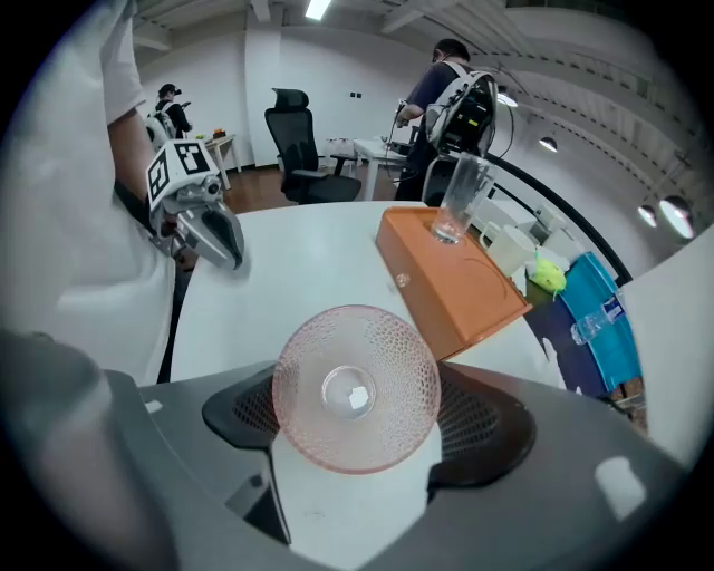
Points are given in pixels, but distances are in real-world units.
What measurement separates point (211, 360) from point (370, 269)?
0.281 metres

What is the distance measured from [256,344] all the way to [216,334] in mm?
66

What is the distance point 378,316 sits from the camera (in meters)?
0.084

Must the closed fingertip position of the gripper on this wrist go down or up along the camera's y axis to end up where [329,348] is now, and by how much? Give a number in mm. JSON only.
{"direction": "up", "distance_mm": 18}

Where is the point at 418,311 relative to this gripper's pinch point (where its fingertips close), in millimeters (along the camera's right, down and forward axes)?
(90, -11, 118)

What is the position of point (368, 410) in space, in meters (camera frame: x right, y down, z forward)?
(0.005, 0.072, 0.080)

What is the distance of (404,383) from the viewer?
7.7 cm

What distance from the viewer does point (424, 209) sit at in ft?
0.972

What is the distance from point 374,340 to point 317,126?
396.4 centimetres

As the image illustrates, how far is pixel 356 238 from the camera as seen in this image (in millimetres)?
346

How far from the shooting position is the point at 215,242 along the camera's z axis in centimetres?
18.0

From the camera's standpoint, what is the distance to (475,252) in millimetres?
246

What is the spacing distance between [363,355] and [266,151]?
13.107 feet

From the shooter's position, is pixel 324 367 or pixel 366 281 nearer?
pixel 324 367

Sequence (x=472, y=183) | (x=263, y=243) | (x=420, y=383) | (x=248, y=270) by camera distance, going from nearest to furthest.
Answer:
(x=420, y=383) → (x=472, y=183) → (x=248, y=270) → (x=263, y=243)

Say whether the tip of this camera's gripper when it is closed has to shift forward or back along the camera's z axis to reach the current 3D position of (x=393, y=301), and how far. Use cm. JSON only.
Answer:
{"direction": "forward", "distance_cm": 15.2}

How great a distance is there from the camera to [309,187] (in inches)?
41.15

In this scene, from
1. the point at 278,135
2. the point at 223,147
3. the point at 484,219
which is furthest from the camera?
the point at 223,147

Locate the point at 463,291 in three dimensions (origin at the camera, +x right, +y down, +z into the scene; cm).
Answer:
(13.1, 1.3, 19.2)

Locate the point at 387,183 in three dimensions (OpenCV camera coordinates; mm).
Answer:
(488, -1681, 2633)

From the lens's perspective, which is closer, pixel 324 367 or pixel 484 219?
pixel 324 367

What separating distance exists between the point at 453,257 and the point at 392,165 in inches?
44.79

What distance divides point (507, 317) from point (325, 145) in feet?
12.873

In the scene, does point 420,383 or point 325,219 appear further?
point 325,219

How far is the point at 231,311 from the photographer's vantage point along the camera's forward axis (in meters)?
0.216

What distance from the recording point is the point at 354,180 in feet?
4.338

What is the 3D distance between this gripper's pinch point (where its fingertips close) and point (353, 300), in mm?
148
